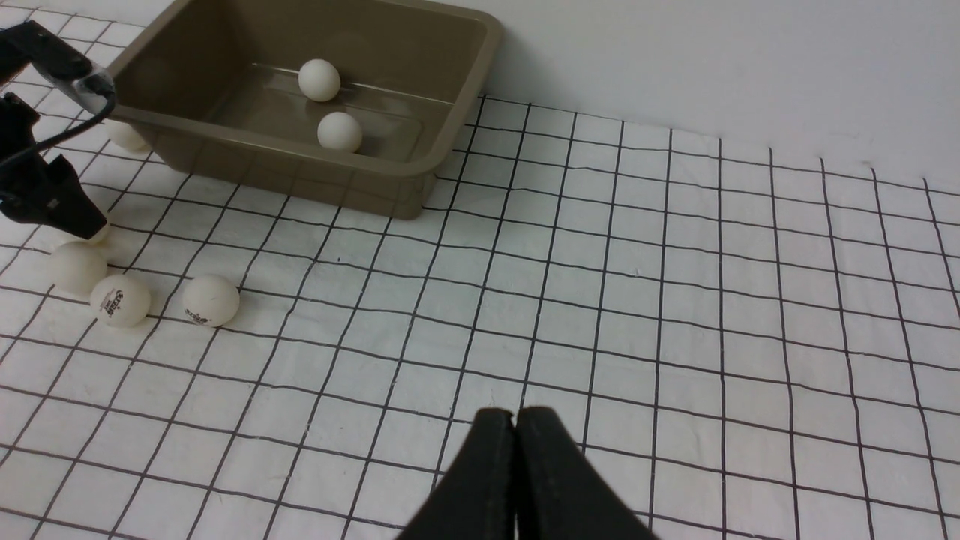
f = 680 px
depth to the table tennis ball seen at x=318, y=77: 0.670 meters
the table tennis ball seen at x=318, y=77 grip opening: 0.041 meters
